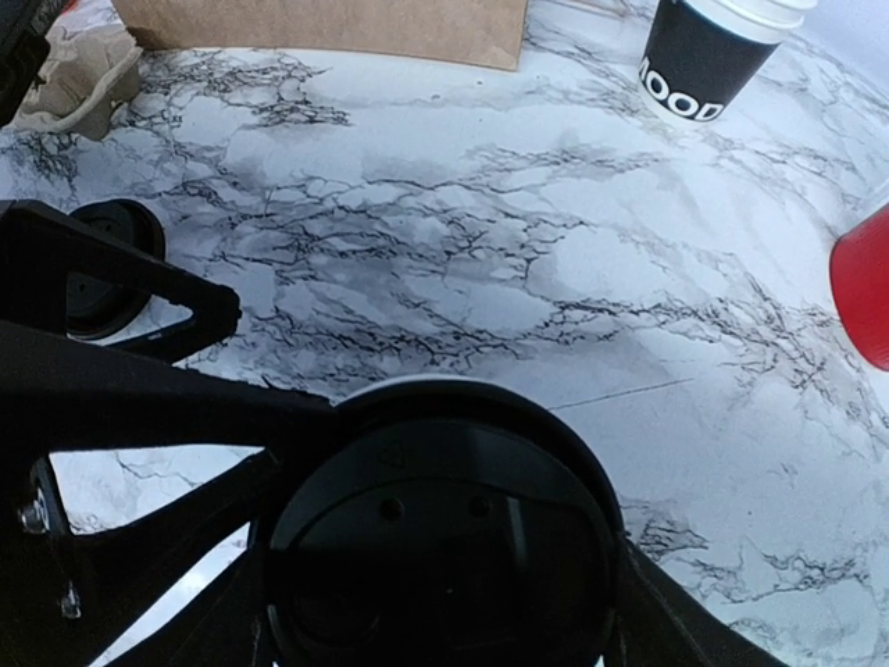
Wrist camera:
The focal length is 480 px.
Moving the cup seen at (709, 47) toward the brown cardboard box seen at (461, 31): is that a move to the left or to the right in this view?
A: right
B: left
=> B
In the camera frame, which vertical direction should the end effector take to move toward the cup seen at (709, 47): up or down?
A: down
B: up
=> B
